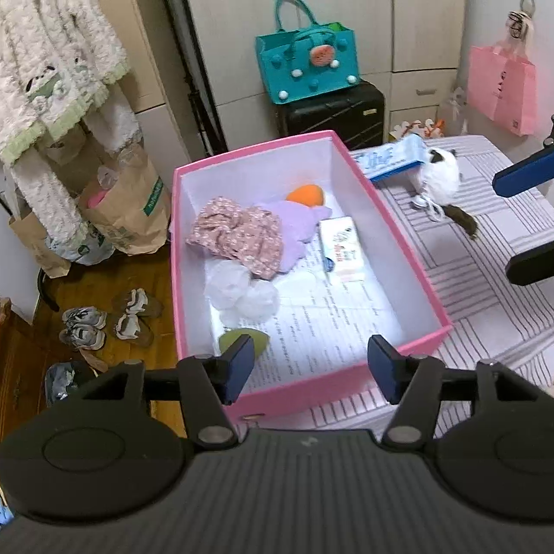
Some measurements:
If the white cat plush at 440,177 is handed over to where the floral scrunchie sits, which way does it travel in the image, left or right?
Left
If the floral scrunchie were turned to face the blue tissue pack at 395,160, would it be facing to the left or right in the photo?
Right
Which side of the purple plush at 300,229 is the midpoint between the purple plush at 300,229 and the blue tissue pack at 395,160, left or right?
Right
